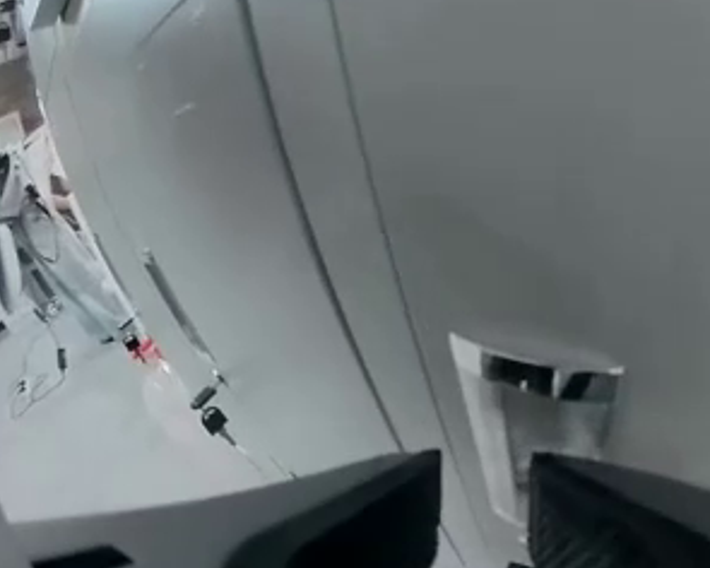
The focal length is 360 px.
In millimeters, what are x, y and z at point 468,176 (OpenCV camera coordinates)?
(20, -20, 64)

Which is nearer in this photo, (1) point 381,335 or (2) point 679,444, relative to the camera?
(2) point 679,444

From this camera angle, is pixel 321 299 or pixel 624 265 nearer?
pixel 624 265

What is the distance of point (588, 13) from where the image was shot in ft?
0.12

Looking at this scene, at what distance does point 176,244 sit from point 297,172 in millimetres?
143

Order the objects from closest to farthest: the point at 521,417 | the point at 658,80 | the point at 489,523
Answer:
the point at 658,80 → the point at 521,417 → the point at 489,523

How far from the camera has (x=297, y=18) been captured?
0.239 feet

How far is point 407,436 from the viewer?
150 millimetres

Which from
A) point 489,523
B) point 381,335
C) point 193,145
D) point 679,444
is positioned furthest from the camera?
point 489,523

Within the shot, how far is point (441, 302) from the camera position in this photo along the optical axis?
88 millimetres

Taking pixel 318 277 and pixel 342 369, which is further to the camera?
pixel 342 369

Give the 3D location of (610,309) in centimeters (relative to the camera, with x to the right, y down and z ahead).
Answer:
(4.7, 0.5, 5.7)

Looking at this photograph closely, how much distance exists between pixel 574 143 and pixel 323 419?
0.655 ft

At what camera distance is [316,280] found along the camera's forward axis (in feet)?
0.41

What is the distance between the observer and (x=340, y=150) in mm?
85

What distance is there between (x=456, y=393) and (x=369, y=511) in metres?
0.05

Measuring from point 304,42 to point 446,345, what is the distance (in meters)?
0.08

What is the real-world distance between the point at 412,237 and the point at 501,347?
3.5 centimetres

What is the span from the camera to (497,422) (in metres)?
0.10

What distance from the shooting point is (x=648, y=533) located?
43 mm

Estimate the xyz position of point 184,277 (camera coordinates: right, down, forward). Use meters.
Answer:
(-0.111, -0.003, 0.242)

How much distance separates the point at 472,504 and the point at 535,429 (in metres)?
0.09

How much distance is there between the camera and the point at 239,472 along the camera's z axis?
0.83 m
